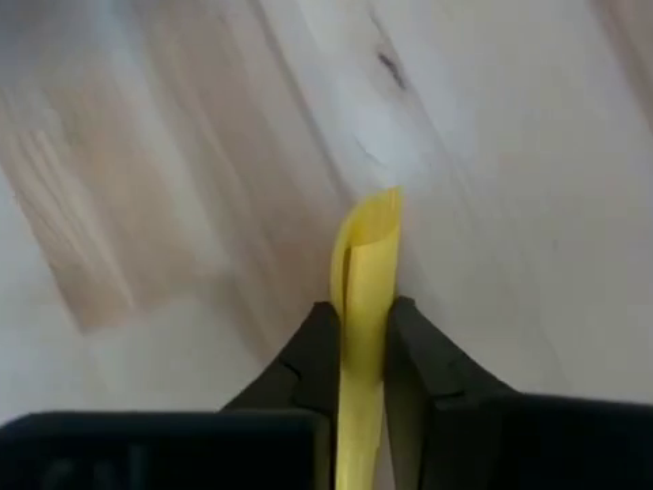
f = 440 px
Give me the range from the camera to the spot at pixel <144, 388>. [cm] Just the number.
Answer:
11.0
Give me the range from the camera to the spot at pixel <131, 286>. [cm] Just the number.
Answer:
11.0
Give me the range from the camera to the spot at pixel <452, 319>. [cm] Just the number.
Answer:
11.5
